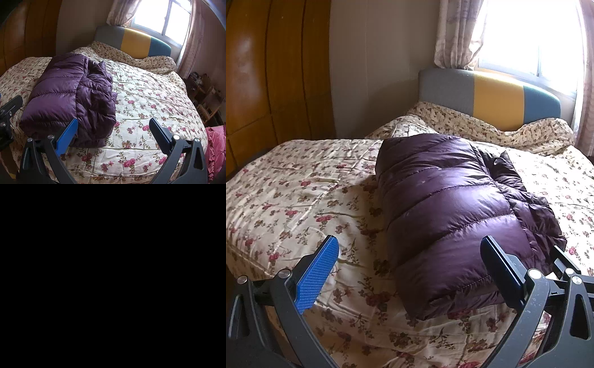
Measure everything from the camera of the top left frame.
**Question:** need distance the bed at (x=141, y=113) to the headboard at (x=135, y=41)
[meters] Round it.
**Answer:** 1.02 meters

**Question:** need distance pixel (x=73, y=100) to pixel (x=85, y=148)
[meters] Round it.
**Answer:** 0.11 meters

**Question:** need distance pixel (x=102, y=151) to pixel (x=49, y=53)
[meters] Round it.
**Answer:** 1.82 meters

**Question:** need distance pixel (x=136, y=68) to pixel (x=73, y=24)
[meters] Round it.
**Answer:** 1.33 meters

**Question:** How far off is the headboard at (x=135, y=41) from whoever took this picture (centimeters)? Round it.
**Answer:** 95 centimeters

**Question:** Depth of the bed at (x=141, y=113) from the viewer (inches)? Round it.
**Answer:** 12 inches

